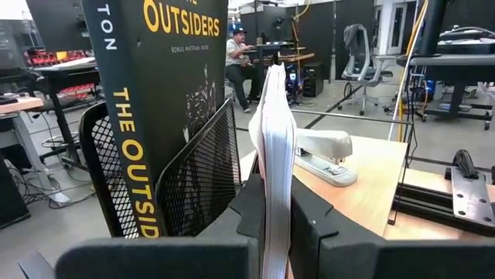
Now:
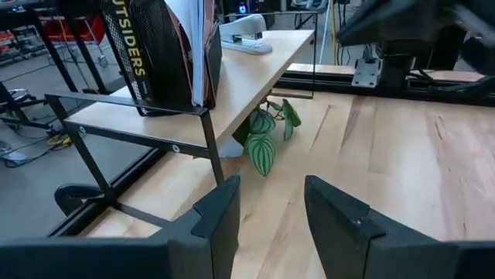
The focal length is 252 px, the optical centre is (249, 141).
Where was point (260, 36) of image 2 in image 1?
[342, 160]
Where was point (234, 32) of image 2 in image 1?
[306, 146]
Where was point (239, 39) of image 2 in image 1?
[308, 154]
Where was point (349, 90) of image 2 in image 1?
[447, 220]
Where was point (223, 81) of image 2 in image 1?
hidden
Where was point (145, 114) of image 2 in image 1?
out of view
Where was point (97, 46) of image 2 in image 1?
hidden
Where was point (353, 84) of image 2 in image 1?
[456, 213]
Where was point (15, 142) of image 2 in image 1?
[65, 183]
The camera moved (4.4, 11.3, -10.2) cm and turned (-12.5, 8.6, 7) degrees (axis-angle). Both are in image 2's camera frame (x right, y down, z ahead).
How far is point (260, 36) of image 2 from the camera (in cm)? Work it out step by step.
Same point in image 1: (342, 160)
Lens distortion: small
With the camera's turn undone = (342, 160) rotated by (12.5, -8.6, -7) degrees = (300, 96)
Disparity in y = 96 - 36 = 60 px
Pixels from centre = 96 - 141 = -45 px
Depth = (focal length * move down - pixels from centre * move ahead) / disparity = (252 * 11.3 - (-45) * (-10.2)) / 60 = (2847.6 - 459) / 60 = 2388.6 / 60 = 39.8 cm
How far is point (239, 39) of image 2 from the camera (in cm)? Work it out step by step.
Same point in image 1: (308, 154)
Lens distortion: small
With the camera's turn undone = (308, 154) rotated by (12.5, -8.6, -7) degrees = (267, 94)
Disparity in y = 94 - 39 = 55 px
Pixels from centre = 94 - 141 = -47 px
Depth = (focal length * move down - pixels from centre * move ahead) / disparity = (252 * 11.3 - (-47) * (-10.2)) / 55 = (2847.6 - 479.4) / 55 = 2368.2 / 55 = 43.1 cm
